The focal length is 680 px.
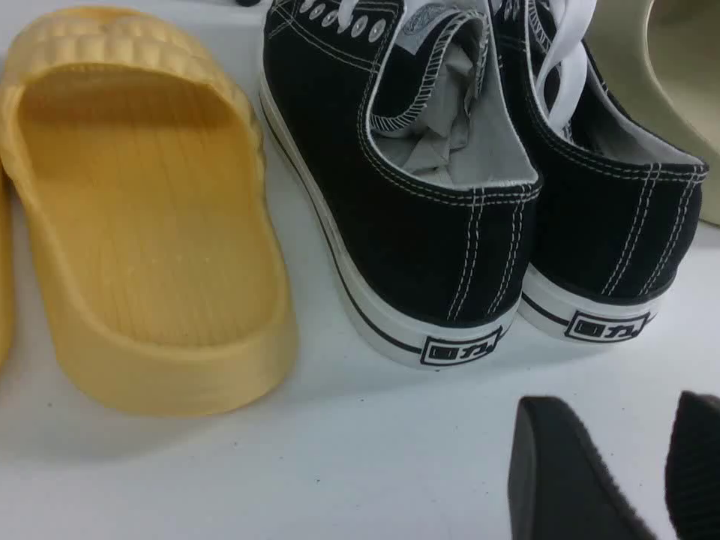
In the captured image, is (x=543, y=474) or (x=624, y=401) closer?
(x=543, y=474)

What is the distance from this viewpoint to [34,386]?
0.23m

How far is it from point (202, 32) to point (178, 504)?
302 millimetres

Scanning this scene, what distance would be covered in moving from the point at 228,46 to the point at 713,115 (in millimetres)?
285

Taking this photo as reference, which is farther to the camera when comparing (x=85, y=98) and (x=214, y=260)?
(x=85, y=98)

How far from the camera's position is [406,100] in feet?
0.89

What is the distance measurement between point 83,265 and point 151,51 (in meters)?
0.09

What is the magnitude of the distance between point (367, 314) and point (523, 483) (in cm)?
15.3

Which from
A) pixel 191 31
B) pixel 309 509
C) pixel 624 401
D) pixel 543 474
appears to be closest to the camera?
pixel 543 474

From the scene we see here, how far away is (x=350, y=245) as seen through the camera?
0.852ft

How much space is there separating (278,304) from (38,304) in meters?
0.10

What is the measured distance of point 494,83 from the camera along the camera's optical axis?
27.2 centimetres

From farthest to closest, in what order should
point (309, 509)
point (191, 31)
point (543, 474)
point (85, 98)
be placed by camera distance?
point (191, 31), point (85, 98), point (309, 509), point (543, 474)

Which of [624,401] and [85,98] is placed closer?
[624,401]

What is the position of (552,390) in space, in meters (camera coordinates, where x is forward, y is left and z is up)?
(0.258, -0.073, -0.046)

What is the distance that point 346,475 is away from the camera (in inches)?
8.85

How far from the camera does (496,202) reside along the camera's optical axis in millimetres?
206

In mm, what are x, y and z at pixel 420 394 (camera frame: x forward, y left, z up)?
(251, -22, -46)

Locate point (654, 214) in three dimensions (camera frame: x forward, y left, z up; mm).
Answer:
(228, -98, 19)

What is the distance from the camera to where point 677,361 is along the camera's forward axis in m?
0.28

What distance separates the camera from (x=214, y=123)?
1.002 ft

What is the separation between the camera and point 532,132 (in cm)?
26.1

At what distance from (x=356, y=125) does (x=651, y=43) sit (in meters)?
0.26
